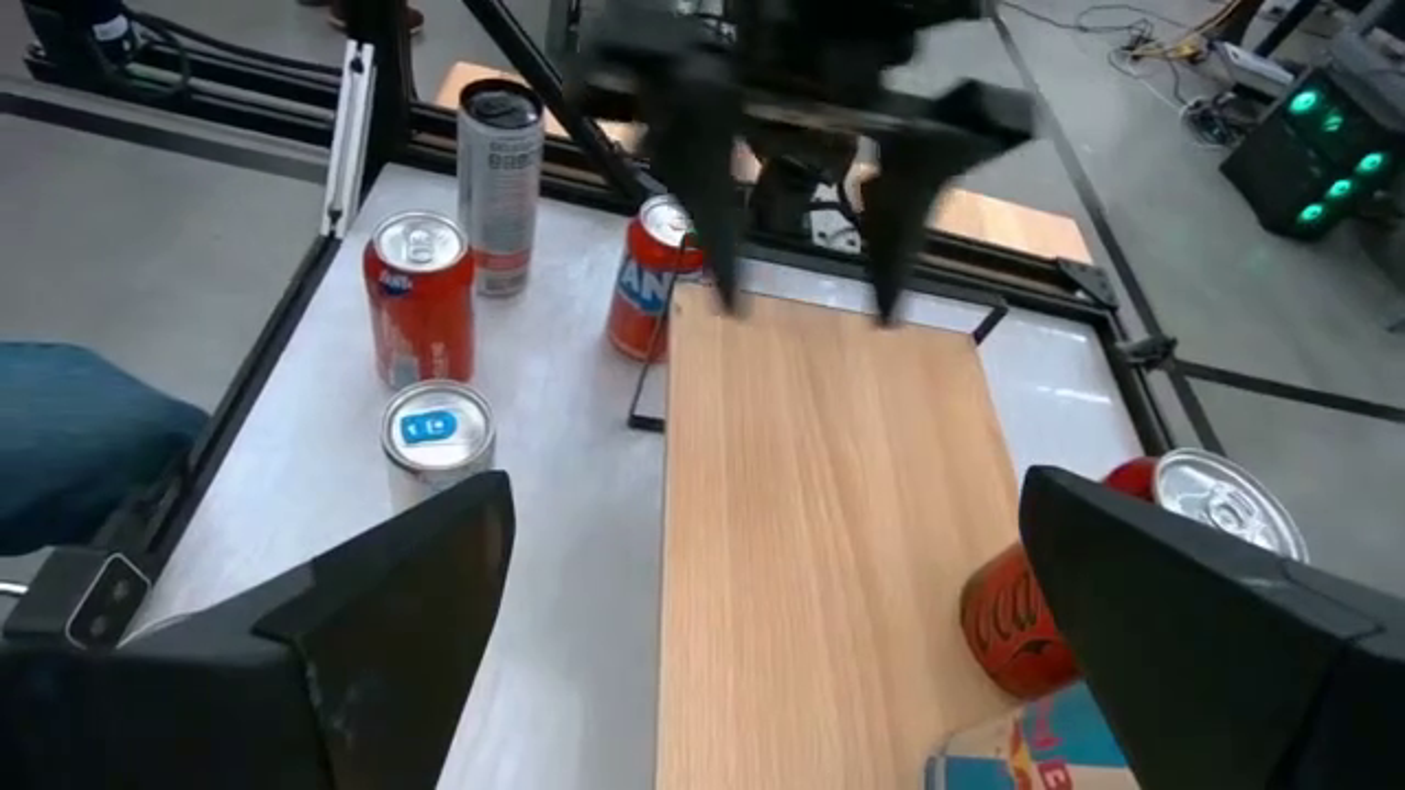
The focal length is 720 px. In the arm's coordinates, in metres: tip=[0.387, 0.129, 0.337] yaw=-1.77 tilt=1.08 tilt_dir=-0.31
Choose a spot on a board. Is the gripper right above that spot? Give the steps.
Board: at (835, 505)
Spot straight below the gripper: below the image
Error right in the image ≈ 0.096 m
Error up in the image ≈ 0.131 m
Image right, in the arm's axes = (cos(yaw), sin(yaw)) = (cos(-1.77), sin(-1.77)) = (-0.198, -0.980)
Image up, in the arm's axes = (-sin(yaw), cos(yaw)) = (0.980, -0.198)
Move = error right · image right + error up · image up = 0.096 · (-0.198, -0.980) + 0.131 · (0.980, -0.198) = (0.109, -0.120) m
Target = tip + move = (0.387, 0.129) + (0.109, -0.120) = (0.496, 0.009) m
Length of the move = √(0.109² + (-0.120)²) = 0.162 m
Lined up (within 0.02 m)? 0.162 ≥ 0.02, so no
